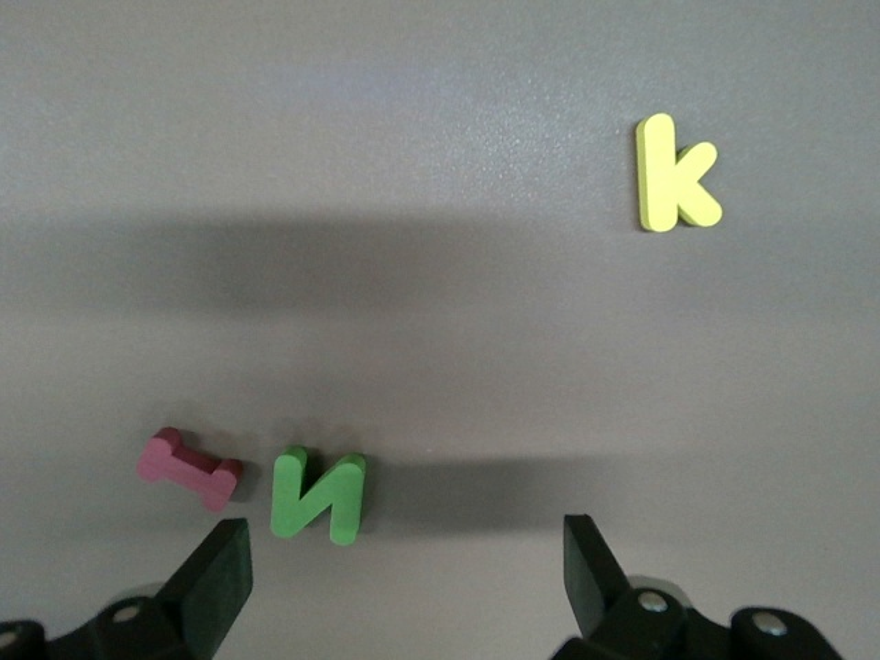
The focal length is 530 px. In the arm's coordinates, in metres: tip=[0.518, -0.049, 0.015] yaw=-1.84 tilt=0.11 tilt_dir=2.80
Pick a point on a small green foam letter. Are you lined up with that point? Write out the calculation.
Small green foam letter: pixel (337, 491)
Spot straight below the gripper: (411, 489)
Offset right in the picture ≈ -0.024 m
Offset up in the picture ≈ 0.004 m
Picture right, in the arm's axes = (cos(yaw), sin(yaw)) = (cos(-1.84), sin(-1.84)) = (-0.266, -0.964)
Picture up, in the arm's axes = (-sin(yaw), cos(yaw)) = (0.964, -0.266)
Move = offset right * picture right + offset up * picture up = -0.024 * (-0.266, -0.964) + 0.004 * (0.964, -0.266) = (0.010, 0.022) m
New position = tip + move = (0.518, -0.049) + (0.010, 0.022) = (0.528, -0.027) m
Distance to move = sqrt(0.010^2 + 0.022^2) = 0.024 m
Lined up (within 0.02 m)? 0.024 >= 0.02, so no
